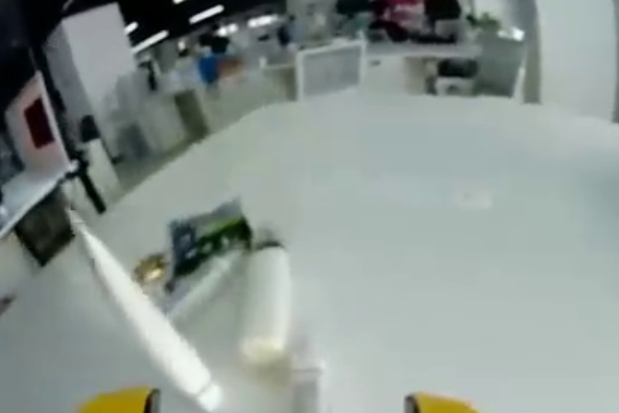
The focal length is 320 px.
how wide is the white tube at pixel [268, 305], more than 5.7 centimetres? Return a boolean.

False

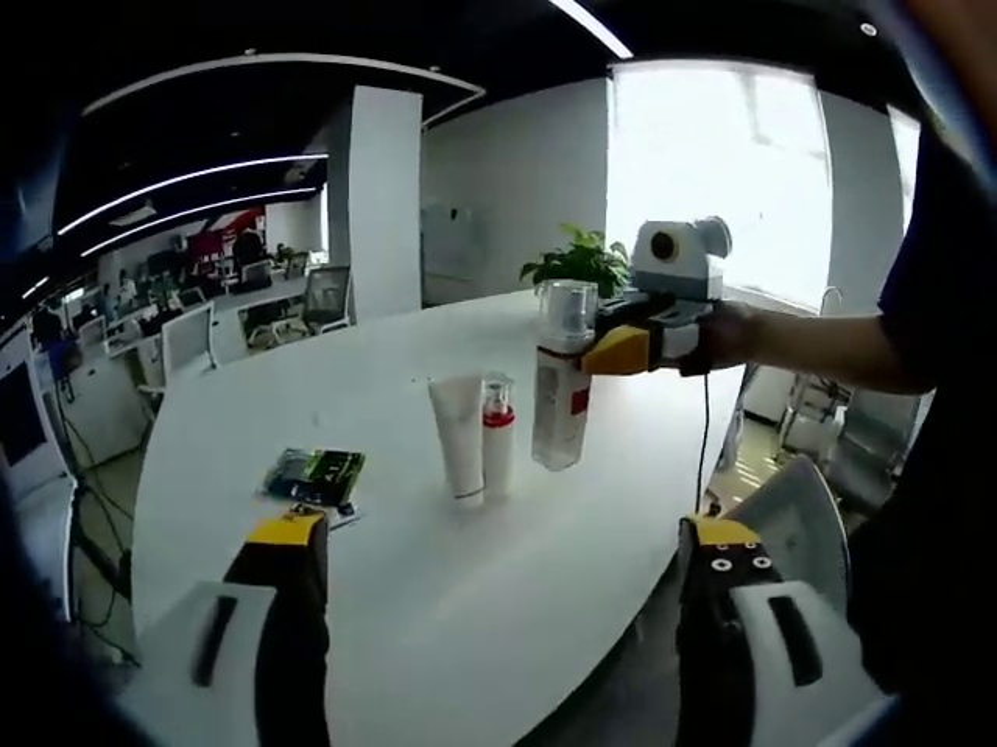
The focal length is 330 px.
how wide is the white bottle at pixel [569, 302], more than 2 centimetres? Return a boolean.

True

